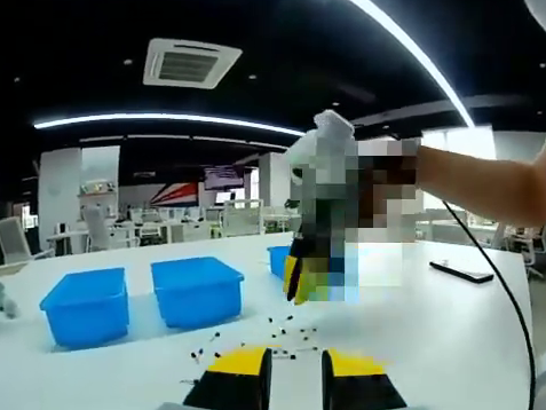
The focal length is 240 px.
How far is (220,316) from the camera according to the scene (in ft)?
0.946

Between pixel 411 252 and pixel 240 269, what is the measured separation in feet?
1.796

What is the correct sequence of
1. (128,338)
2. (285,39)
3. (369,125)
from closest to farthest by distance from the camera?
(128,338), (285,39), (369,125)

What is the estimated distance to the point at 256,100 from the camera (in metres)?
3.567

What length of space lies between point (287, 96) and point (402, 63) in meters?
1.781

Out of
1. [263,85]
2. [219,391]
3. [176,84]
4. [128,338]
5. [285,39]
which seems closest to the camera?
[219,391]

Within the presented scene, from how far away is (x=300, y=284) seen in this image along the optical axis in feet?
0.788

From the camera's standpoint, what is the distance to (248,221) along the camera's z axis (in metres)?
2.687

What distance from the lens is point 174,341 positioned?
0.733 ft

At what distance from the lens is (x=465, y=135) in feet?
11.092

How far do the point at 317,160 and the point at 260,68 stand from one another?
2983mm

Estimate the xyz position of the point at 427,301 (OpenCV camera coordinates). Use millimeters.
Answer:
(240, 143, 295)

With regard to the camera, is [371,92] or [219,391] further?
[371,92]

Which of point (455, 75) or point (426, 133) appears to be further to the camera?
point (426, 133)

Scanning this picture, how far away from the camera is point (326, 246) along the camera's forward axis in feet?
0.786

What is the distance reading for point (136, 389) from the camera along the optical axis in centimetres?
13.4

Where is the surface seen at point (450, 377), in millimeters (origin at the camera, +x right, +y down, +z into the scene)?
(154, 144, 125)

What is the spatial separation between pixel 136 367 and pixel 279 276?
0.346 m

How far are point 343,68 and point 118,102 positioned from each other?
313.7 centimetres

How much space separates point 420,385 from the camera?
0.128 meters

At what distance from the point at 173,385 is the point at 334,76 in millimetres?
3465

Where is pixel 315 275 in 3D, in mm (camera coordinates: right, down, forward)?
(42, 70, 231)

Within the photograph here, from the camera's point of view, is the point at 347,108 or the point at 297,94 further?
the point at 347,108
